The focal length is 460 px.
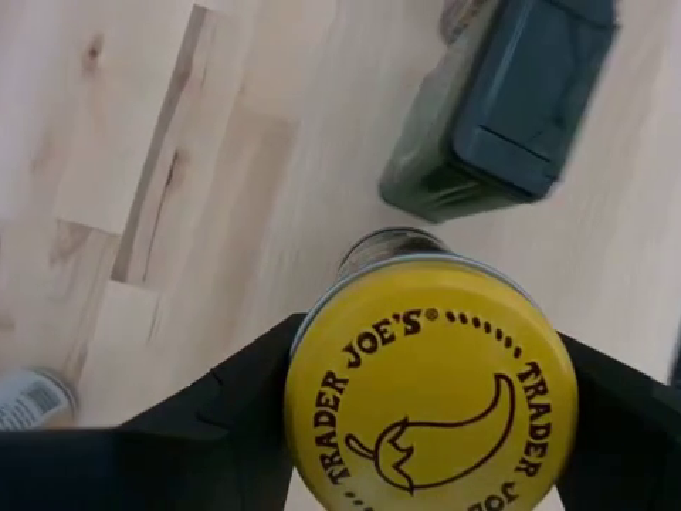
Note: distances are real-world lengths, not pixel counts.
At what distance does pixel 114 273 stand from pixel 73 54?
0.481ft

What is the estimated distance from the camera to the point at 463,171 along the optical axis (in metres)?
0.11

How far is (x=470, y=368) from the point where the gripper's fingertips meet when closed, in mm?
36

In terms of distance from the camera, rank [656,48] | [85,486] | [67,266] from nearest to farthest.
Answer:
[85,486]
[656,48]
[67,266]

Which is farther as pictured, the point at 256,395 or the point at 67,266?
the point at 67,266

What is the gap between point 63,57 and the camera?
31.6 centimetres

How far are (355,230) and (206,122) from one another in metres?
0.19

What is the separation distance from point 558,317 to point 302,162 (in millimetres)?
130

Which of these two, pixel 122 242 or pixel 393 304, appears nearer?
pixel 393 304

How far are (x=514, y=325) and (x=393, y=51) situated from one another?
0.15 meters

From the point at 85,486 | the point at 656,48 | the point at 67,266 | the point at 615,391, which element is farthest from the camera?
the point at 67,266

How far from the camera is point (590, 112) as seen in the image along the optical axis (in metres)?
0.20

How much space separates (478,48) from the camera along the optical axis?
0.12 m

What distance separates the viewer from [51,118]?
315 millimetres

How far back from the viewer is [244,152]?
32.8cm

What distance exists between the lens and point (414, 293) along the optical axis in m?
0.07

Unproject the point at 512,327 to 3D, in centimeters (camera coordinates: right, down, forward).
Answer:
(2.8, 1.1, 7.2)

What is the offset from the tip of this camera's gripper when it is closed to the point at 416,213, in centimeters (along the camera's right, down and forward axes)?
(1.2, -3.6, 7.5)

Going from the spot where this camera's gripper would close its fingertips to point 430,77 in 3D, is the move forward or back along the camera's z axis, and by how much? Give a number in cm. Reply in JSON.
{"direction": "forward", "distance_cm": 7.0}

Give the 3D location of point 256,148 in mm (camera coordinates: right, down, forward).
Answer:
(-58, -75, 329)

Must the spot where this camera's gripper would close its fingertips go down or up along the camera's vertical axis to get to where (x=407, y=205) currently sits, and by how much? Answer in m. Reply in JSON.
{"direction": "up", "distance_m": 0.038}

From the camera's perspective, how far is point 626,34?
0.20 m

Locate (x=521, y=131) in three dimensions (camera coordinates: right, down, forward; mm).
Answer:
(45, -31, 111)

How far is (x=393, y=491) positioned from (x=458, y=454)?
1.3 centimetres

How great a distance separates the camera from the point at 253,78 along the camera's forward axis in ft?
1.08

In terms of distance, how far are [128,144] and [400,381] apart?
0.30 metres

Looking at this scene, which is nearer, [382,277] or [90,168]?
[382,277]
